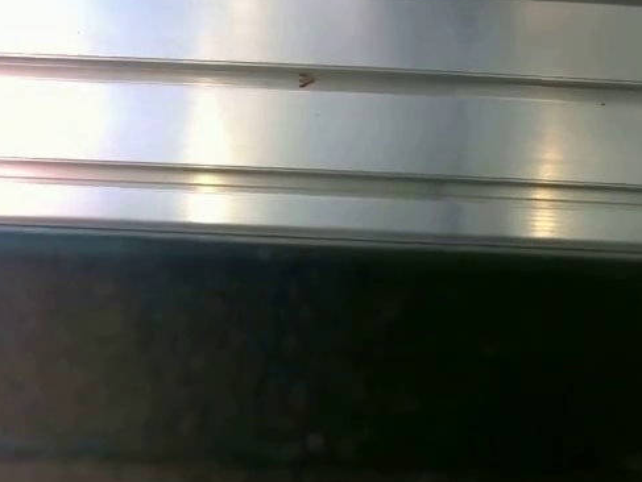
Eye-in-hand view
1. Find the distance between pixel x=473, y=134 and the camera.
Looks like 199 mm.
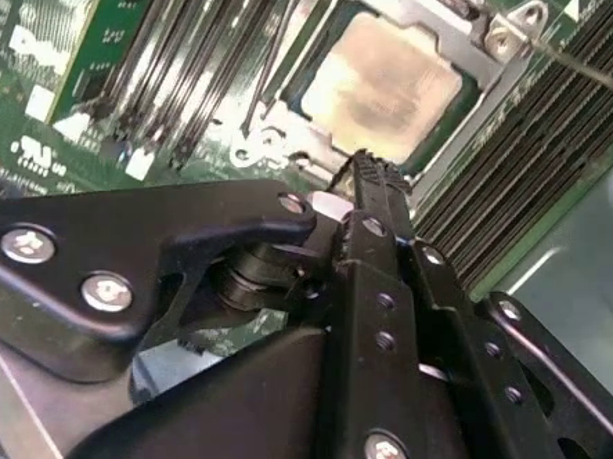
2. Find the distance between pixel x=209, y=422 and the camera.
Looks like 65 mm.
